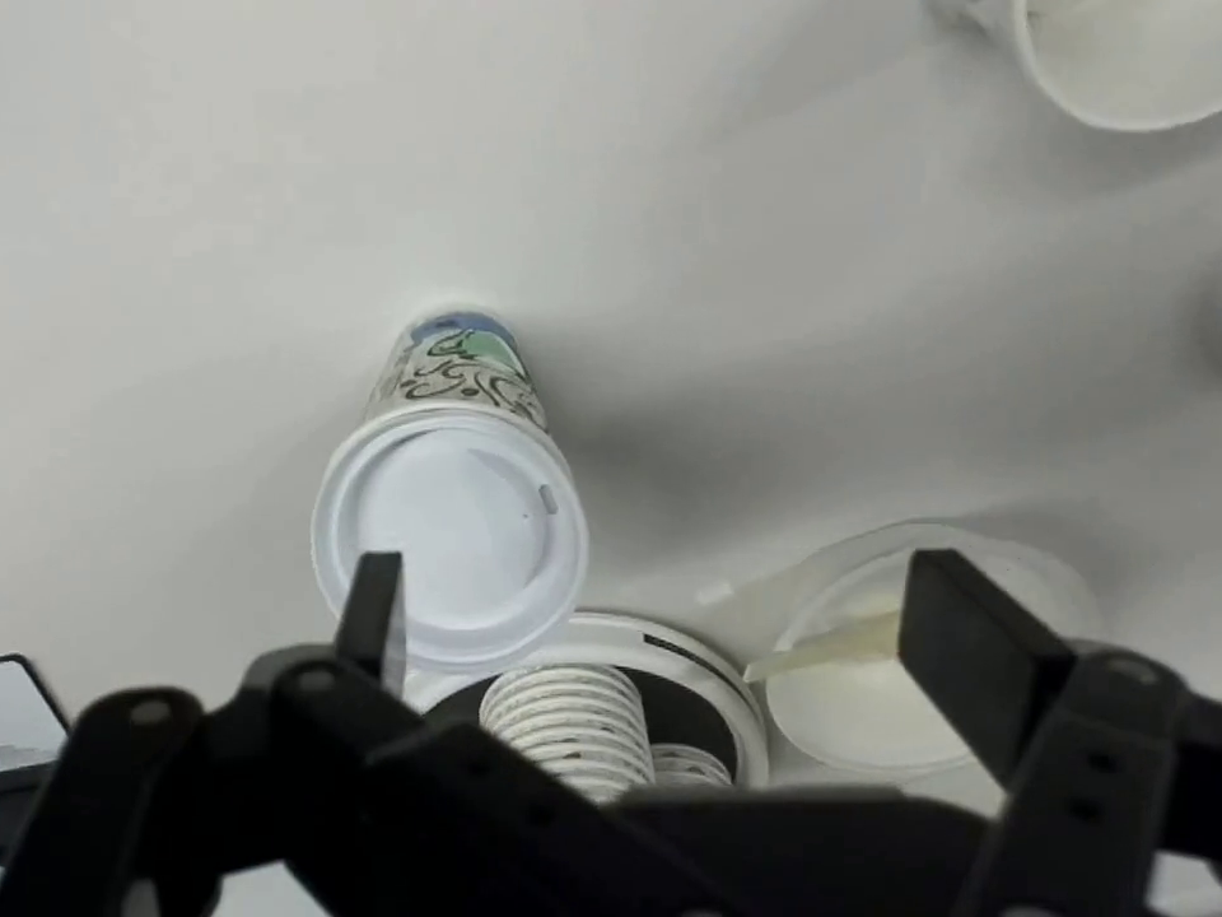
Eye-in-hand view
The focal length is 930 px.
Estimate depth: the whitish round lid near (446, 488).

31.3cm.

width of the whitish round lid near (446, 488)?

Around 9.2cm, I'd say.

